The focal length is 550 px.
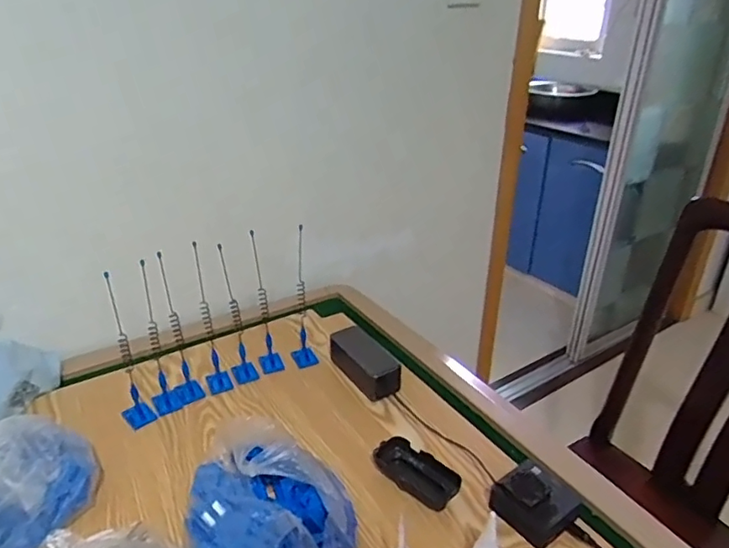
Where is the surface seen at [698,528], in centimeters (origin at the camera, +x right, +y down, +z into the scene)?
(65.1, 49.6, 107.7)

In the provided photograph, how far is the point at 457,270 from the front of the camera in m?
1.516

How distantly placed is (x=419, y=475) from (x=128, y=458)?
0.374 m

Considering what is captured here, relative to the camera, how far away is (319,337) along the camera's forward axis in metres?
0.944

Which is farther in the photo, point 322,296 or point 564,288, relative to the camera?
point 564,288

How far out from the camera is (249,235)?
78.6 centimetres

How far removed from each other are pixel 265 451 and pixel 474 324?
1.047m

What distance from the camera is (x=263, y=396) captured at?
0.819m

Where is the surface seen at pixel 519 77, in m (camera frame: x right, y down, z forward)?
(0.365, -0.462, 1.300)

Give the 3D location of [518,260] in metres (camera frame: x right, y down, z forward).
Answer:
(0.745, -0.063, 2.668)

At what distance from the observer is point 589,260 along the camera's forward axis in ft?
6.471

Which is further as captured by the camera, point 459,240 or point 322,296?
point 459,240

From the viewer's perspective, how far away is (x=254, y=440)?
645mm

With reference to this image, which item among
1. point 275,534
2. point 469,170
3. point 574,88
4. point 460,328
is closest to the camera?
point 275,534

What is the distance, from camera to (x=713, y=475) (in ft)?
3.597

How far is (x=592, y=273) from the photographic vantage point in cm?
197.2

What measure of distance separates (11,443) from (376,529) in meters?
0.416

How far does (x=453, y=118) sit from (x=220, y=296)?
2.520 ft

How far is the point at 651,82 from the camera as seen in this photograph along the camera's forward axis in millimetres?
1659

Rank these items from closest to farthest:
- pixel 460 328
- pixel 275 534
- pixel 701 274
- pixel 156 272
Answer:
pixel 275 534, pixel 156 272, pixel 460 328, pixel 701 274

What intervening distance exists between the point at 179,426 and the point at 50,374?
242 millimetres

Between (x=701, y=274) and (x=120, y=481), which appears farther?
(x=701, y=274)

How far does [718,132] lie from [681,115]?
0.171 m
